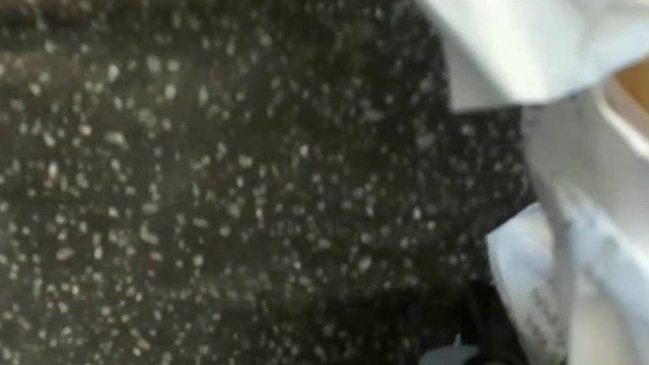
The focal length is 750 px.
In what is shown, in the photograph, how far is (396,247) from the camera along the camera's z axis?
0.164 metres

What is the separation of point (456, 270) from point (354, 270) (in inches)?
0.90

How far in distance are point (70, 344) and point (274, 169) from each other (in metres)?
0.064

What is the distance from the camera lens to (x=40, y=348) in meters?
0.175

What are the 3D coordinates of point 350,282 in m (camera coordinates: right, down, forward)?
(0.006, 0.023, 0.167)

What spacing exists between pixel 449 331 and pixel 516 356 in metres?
0.043

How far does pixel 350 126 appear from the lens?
15.6 cm

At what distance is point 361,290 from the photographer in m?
0.168

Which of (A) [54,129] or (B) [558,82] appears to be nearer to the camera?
(B) [558,82]

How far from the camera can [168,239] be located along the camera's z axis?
16.5 centimetres

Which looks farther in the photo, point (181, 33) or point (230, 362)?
point (230, 362)

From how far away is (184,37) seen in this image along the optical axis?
0.151 metres

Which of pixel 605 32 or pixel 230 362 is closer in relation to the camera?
pixel 605 32

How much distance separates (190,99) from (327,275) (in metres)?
0.048

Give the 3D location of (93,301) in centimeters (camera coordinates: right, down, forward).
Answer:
(-5.2, 2.7, 17.1)

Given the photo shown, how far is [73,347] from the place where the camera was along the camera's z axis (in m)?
0.175

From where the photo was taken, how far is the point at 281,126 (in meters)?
0.156
